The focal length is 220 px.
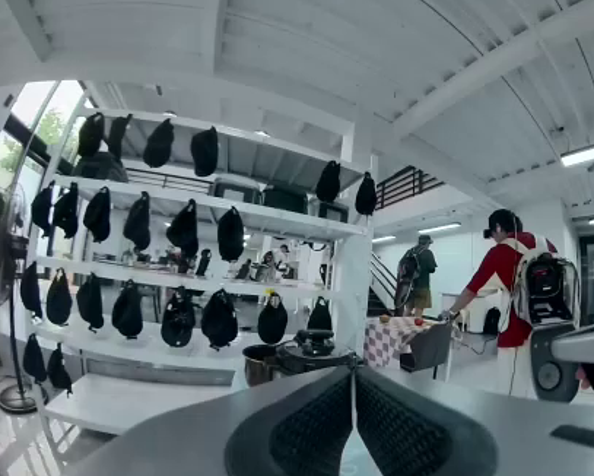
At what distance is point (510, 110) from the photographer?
1400mm

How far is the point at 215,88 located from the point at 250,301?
13.722 feet

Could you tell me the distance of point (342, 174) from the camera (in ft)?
4.95

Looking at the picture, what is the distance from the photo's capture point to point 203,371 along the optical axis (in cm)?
128.0

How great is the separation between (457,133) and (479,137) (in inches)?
11.45

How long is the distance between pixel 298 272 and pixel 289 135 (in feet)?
10.87

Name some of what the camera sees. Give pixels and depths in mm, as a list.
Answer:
- cooker [314,357]: 550 mm

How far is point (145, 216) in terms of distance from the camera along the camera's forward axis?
3.337ft

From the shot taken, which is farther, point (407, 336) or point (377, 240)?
point (377, 240)

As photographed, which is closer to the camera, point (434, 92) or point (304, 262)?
point (434, 92)

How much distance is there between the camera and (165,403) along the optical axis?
114.6 cm

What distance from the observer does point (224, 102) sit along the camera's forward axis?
3.03 meters

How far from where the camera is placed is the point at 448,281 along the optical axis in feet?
13.05

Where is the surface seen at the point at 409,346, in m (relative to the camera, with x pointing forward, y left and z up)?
(1.388, -0.821, -0.823)

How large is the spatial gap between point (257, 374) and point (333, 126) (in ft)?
7.16

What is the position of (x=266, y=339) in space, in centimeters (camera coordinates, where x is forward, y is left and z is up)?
(110.5, 17.5, -52.7)

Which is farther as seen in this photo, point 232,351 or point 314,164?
point 314,164

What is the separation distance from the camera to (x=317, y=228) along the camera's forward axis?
1419 mm
